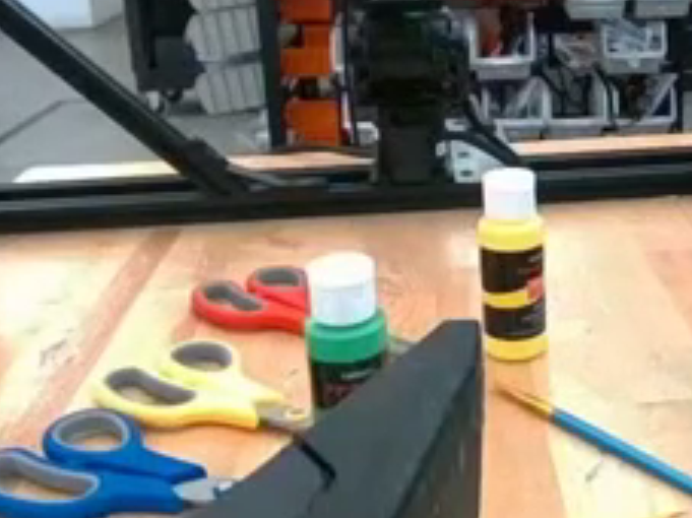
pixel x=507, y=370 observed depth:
51.4cm
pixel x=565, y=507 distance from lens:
40.2cm
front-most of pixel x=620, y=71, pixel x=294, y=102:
pixel x=620, y=71
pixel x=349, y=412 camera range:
8.3cm
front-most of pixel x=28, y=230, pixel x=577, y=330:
pixel x=577, y=330
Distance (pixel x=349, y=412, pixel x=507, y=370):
44.2cm
